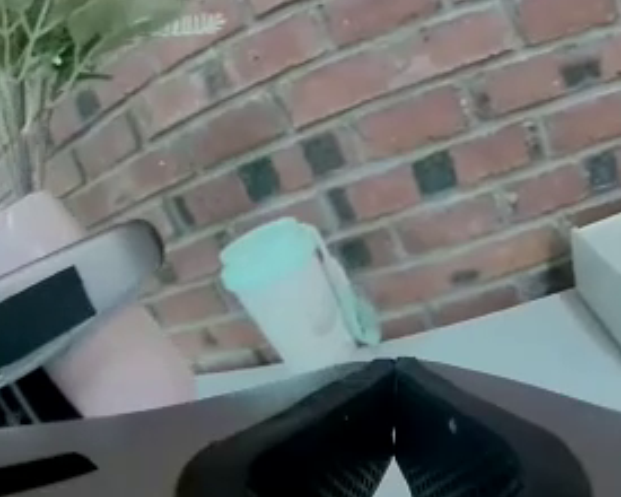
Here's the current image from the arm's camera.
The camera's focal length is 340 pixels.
- So is the mint cup further from the camera than 22 cm, would you say?
- yes
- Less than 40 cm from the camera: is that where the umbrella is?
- I can't tell, because I don't see any umbrella.
